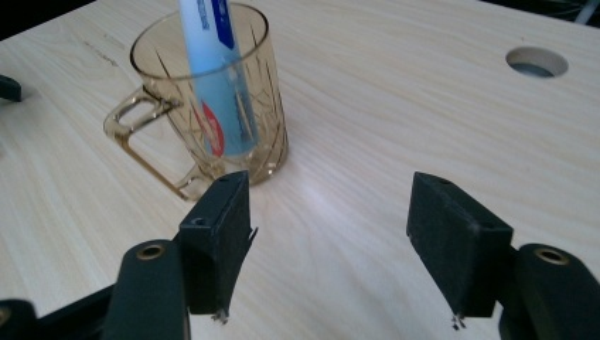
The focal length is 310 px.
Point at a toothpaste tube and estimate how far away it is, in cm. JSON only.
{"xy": [212, 50], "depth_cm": 16.3}
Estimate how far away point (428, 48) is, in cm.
30.7
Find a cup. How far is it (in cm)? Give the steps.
Position in the image: (167, 91)
Opposite edges: (105, 120), (278, 90)
Span in pixels = sqrt((278 - 105)**2 + (120 - 90)**2) = 176 px
True span ~ 9.6 cm
Depth = focal length * true span / span in pixels = 310 * 9.6 / 176 = 16.9 cm
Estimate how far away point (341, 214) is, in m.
0.207
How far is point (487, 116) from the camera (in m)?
0.245
